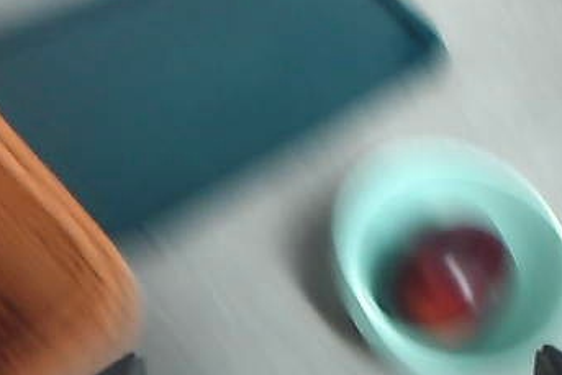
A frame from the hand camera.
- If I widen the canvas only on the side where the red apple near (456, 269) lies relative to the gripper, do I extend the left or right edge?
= right
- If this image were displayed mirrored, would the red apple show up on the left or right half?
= left
